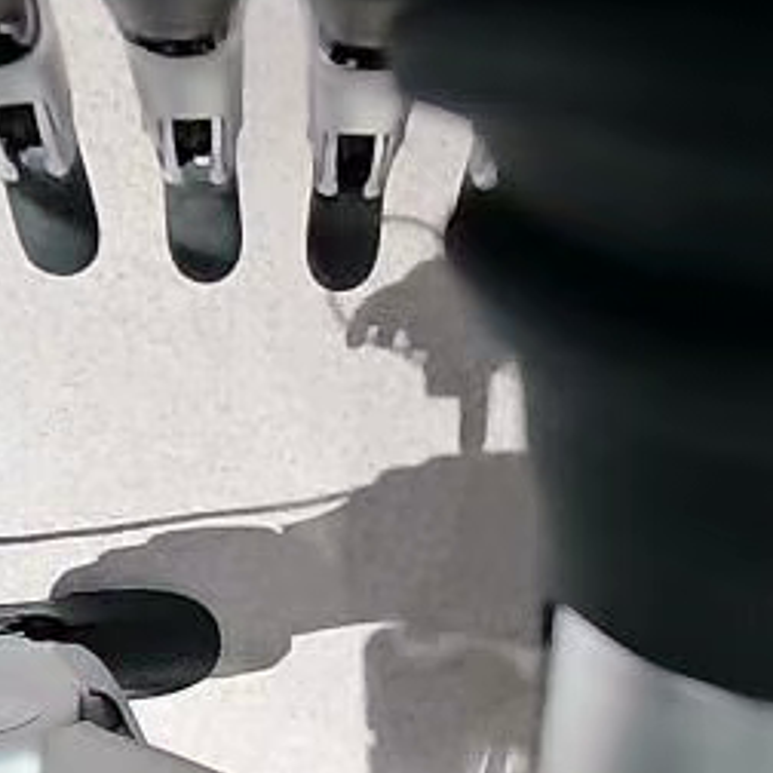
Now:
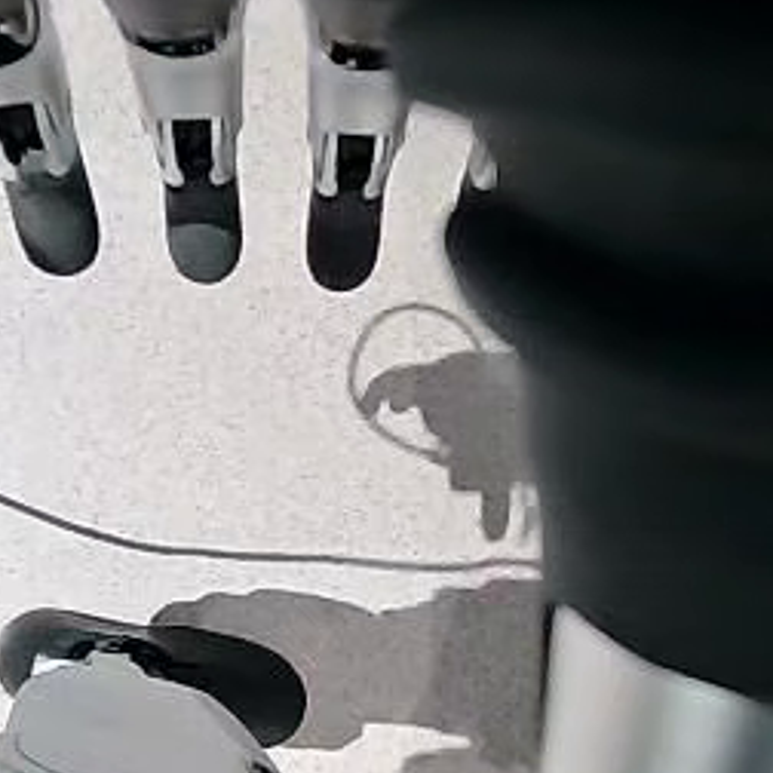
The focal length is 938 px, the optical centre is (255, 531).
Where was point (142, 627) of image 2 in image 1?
[39, 603]
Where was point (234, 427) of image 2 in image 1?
[79, 386]
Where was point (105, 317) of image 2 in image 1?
out of view
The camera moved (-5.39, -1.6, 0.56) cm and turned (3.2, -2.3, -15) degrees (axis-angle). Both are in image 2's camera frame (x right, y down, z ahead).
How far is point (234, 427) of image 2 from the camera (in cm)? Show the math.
Same point in image 1: (79, 386)
Lens distortion: small
With the camera's turn undone = (79, 386) rotated by (-3.2, 2.3, 15) degrees = (155, 404)
Shift in x = 155 - 234 = -79 px
Pixels from centre = 155 - 255 = -100 px
Depth = (focal length * move right - pixels from centre * move ahead) / shift = (938 * (-5.39) - (-100) * 0.56) / (-79) = (-5055.82 - (-56)) / (-79) = -4999.82 / (-79) = 63.3 cm
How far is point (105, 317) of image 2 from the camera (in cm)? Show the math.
Same point in image 1: out of view, so can't triangulate
Depth ≈ 62.3 cm
